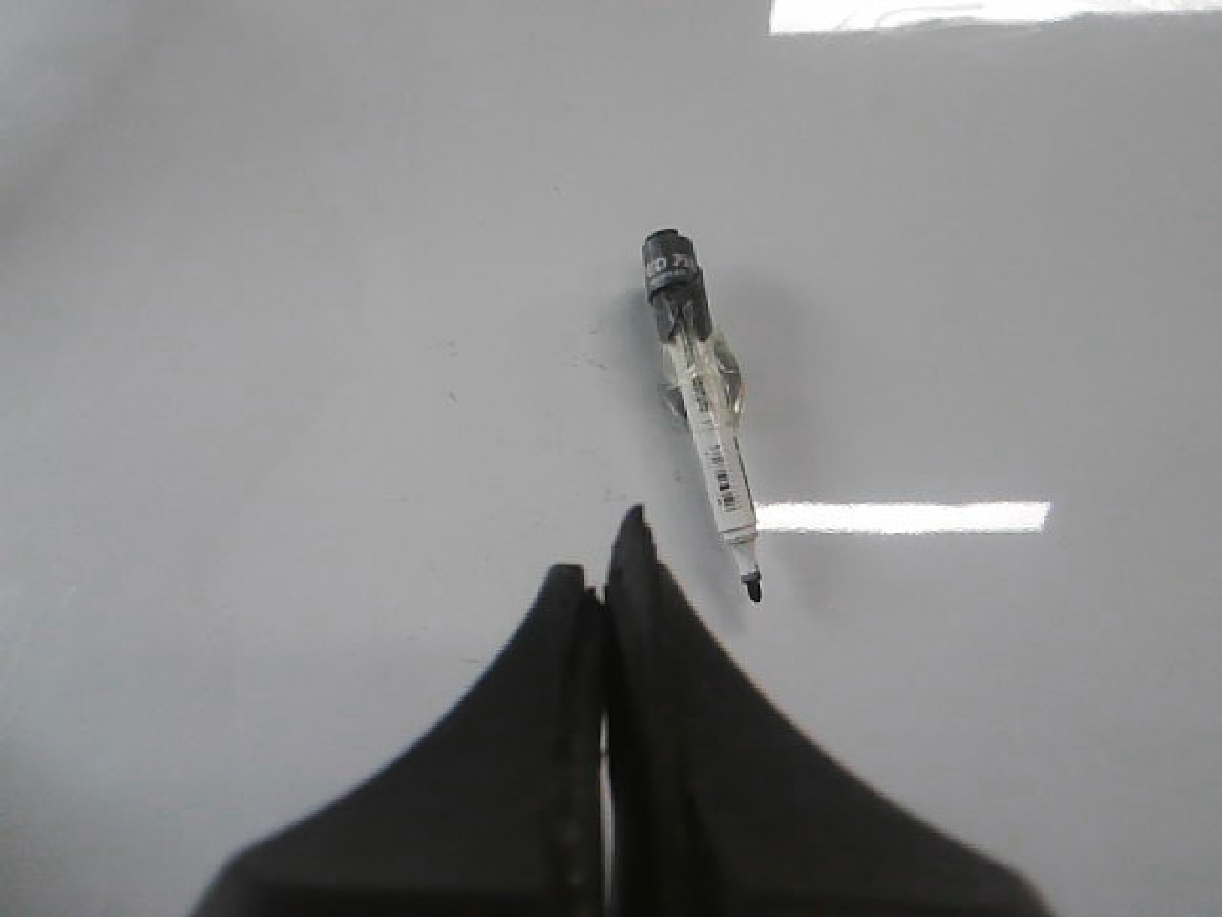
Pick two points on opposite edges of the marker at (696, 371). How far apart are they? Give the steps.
True size ≈ 13.7 cm
Edge pixels: (662, 232), (754, 601)
Apparent size = √((754 - 662)² + (601 - 232)²) = 380 px
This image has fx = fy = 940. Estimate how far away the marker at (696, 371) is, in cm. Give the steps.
Distance = focal length · true size / apparent size = 940 · 13.7 / 380 = 33.9 cm
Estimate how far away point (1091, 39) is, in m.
0.379
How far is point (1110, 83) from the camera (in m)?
0.375
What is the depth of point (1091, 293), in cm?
36.1
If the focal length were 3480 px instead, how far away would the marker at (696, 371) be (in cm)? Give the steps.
Distance = focal length · true size / apparent size = 3480 · 13.7 / 380 = 125.5 cm
